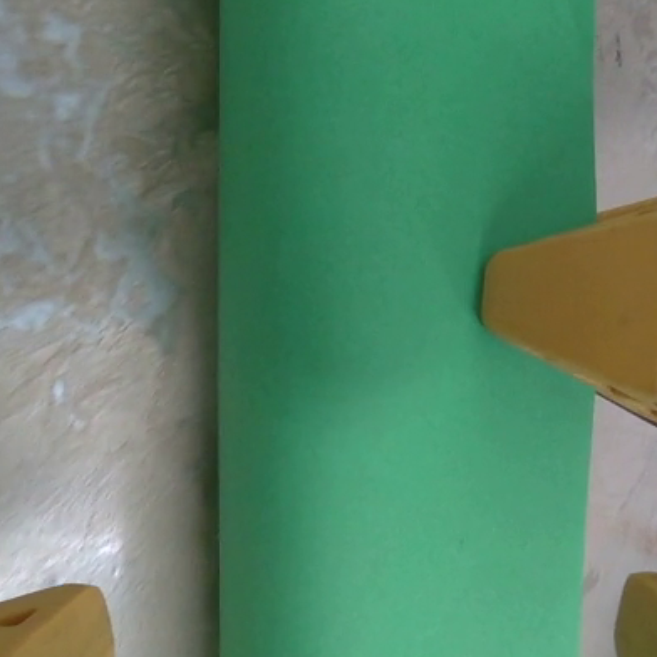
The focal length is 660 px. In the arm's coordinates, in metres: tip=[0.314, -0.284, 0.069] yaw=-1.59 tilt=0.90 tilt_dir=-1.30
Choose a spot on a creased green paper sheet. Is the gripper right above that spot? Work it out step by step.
Creased green paper sheet: at (409, 108)
Where the gripper would land: (150, 504)
Error right in the picture ≈ 0.034 m
Error up in the picture ≈ 0.074 m
Picture right, in the arm's axes = (cos(yaw), sin(yaw)) = (cos(-1.59), sin(-1.59)) = (-0.019, -1.000)
Picture up, in the arm's axes = (-sin(yaw), cos(yaw)) = (1.000, -0.019)
Move = error right × picture right + error up × picture up = 0.034 × (-0.019, -1.000) + 0.074 × (1.000, -0.019) = (0.073, -0.035) m
Target = tip + move = (0.314, -0.284) + (0.073, -0.035) = (0.387, -0.319) m
Length of the move = √(0.073² + (-0.035)²) = 0.081 m
Lined up (within 0.02 m)? 0.081 ≥ 0.02, so no
